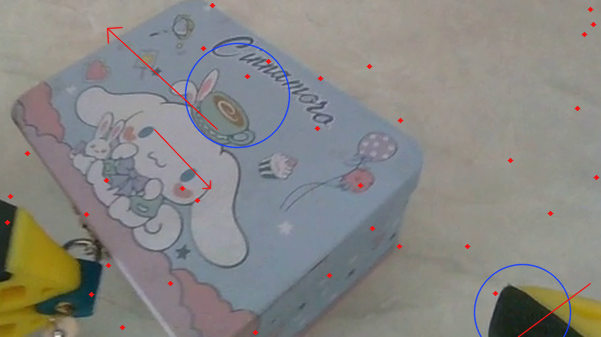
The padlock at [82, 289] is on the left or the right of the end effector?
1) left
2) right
1) left

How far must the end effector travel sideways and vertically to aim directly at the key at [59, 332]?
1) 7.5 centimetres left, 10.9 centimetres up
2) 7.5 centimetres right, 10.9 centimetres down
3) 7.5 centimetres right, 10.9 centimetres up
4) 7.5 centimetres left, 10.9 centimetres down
4) 7.5 centimetres left, 10.9 centimetres down

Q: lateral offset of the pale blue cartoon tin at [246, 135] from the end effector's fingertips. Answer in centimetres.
0.7 centimetres right

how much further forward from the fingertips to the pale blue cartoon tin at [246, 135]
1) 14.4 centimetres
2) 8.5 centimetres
1) 14.4 centimetres

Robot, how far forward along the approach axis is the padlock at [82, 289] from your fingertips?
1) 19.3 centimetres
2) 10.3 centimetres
2) 10.3 centimetres

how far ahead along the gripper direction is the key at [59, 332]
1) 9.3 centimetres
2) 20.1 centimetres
1) 9.3 centimetres

